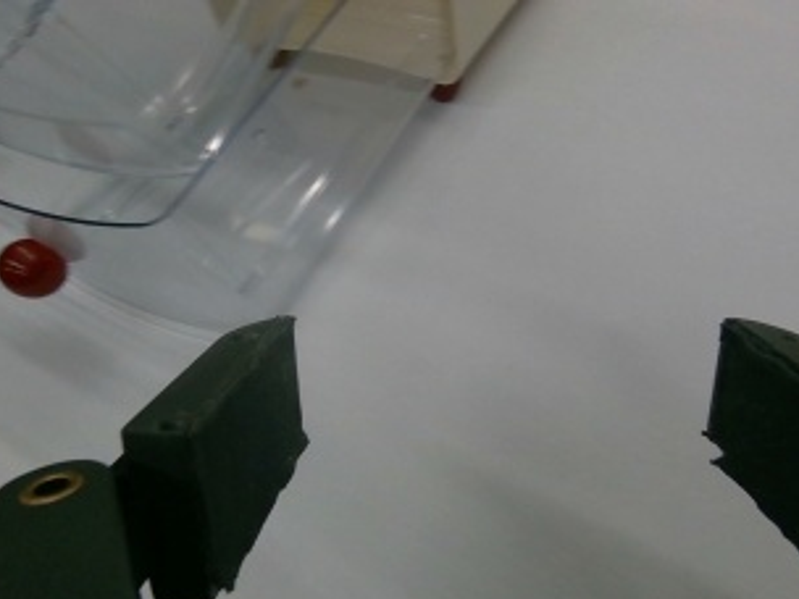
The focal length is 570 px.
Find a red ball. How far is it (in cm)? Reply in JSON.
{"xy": [32, 269], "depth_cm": 16.7}
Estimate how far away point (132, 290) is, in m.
0.21
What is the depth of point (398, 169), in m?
0.23
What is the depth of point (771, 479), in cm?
8.1
